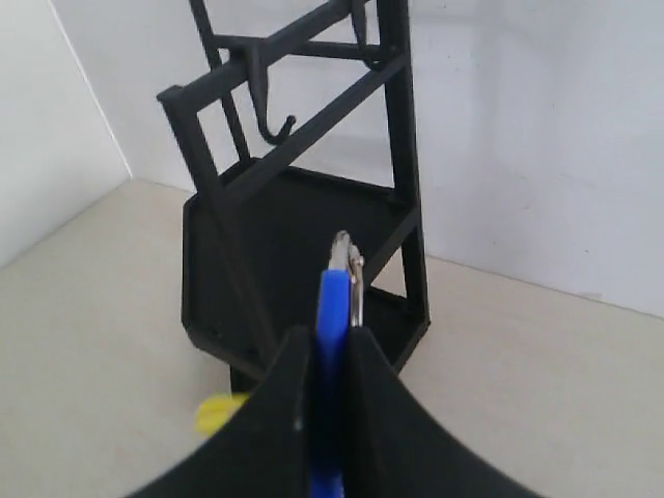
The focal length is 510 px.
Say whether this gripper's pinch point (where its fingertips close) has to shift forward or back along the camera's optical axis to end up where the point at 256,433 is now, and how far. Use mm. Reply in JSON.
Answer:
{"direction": "back", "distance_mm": 46}

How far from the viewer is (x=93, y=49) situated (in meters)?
0.84

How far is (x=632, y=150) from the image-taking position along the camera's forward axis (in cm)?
46.5

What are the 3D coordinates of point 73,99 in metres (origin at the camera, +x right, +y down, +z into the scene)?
(-0.444, -0.223, 0.892)

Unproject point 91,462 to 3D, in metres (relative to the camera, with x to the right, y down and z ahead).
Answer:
(-0.248, 0.243, 0.536)

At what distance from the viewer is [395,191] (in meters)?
0.49

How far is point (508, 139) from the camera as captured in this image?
0.52 m

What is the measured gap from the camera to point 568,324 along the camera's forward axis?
0.57 meters

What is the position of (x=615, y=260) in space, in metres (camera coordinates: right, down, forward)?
(0.300, 0.034, 0.543)

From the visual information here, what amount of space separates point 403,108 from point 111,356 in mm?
481

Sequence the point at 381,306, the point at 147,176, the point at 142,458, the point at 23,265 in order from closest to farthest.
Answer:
1. the point at 142,458
2. the point at 381,306
3. the point at 23,265
4. the point at 147,176

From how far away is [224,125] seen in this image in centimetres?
77.2

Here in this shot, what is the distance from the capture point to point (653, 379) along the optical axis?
502 mm

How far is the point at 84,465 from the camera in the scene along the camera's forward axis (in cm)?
53.5

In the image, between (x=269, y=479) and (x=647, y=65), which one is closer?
(x=269, y=479)

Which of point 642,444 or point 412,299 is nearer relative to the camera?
point 642,444

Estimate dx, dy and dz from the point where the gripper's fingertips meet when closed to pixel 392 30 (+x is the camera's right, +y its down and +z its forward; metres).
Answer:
(0.046, -0.177, 0.258)

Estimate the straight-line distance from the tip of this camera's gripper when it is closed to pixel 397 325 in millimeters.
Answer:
481

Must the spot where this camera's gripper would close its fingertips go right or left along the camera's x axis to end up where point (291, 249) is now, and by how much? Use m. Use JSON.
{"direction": "left", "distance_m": 0.036}

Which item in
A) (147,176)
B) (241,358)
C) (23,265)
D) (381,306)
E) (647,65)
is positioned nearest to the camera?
(241,358)

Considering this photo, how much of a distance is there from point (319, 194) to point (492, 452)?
29.7 cm

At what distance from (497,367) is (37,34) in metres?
0.83

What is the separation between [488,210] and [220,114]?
16.28 inches

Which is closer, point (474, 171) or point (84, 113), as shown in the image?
point (474, 171)

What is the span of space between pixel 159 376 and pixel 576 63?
0.55 m

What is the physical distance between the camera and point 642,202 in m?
0.49

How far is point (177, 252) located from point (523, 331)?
1.680 ft
